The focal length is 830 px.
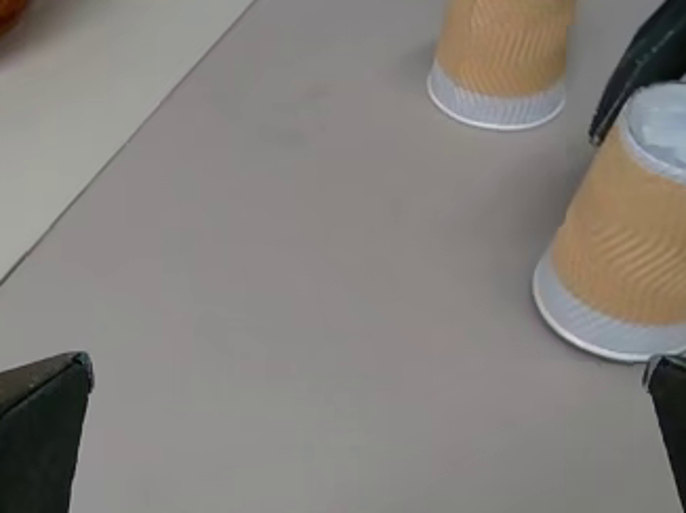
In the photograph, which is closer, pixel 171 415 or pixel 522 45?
pixel 171 415

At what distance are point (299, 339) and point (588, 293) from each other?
0.365ft

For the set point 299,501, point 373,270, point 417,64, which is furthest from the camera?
point 417,64

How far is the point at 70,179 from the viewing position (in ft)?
1.268

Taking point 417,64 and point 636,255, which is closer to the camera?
point 636,255

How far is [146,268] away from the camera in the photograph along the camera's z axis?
352 millimetres

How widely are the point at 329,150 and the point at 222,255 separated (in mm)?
84

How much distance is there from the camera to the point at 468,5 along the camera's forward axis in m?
0.407

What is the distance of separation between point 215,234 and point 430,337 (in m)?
0.107

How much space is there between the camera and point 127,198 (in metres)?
0.381

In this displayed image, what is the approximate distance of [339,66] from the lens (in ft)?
1.503

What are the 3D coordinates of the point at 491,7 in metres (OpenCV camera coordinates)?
(0.067, -0.114, 0.399)

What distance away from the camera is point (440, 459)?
29.0 cm

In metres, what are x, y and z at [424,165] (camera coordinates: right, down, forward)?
(0.037, -0.043, 0.401)

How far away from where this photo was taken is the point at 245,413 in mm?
302

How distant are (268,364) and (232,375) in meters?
0.014

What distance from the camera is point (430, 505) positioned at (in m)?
0.277

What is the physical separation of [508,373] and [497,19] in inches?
6.88

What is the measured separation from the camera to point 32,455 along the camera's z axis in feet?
0.255

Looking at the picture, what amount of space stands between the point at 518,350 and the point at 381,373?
0.054 meters

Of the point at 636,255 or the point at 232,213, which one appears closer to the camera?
the point at 636,255

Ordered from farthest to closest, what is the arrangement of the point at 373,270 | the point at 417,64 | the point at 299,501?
1. the point at 417,64
2. the point at 373,270
3. the point at 299,501

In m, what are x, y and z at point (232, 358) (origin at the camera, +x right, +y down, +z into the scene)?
(-0.043, 0.040, 0.320)
